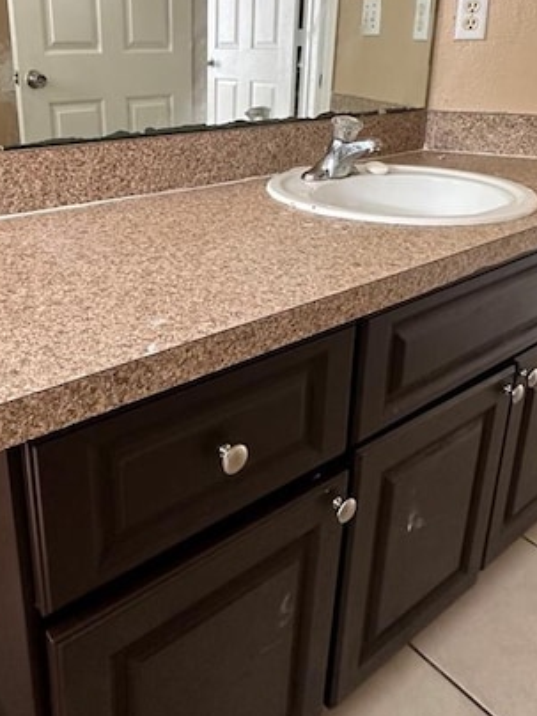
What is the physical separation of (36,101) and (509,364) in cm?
89

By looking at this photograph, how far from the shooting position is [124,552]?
2.08 ft

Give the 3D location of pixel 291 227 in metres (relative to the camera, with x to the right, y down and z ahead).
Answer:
(0.03, -0.20, 0.91)

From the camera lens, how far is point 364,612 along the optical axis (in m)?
1.05

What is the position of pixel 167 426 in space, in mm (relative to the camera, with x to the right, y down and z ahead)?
(-100, 58, 613)

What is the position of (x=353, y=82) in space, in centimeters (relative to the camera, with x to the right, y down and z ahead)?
(20, -66, 141)

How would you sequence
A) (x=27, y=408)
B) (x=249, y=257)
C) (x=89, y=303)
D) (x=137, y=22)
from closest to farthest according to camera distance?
(x=27, y=408)
(x=89, y=303)
(x=249, y=257)
(x=137, y=22)

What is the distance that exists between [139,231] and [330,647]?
67 centimetres

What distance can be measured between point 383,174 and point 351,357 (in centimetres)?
62

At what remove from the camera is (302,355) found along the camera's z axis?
702mm

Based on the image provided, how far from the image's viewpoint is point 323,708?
1100 millimetres

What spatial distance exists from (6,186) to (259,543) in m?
0.63

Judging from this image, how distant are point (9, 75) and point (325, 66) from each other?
2.46 ft

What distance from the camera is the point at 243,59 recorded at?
1201 millimetres

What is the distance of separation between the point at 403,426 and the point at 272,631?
0.31 metres

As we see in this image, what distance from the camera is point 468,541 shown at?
1.24 m

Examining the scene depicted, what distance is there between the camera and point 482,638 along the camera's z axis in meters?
1.39

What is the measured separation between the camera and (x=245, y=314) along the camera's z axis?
0.62 metres

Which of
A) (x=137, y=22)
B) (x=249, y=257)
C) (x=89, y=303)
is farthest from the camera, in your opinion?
(x=137, y=22)

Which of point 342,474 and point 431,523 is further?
point 431,523

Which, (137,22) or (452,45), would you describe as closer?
(137,22)

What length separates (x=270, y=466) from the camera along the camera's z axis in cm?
74
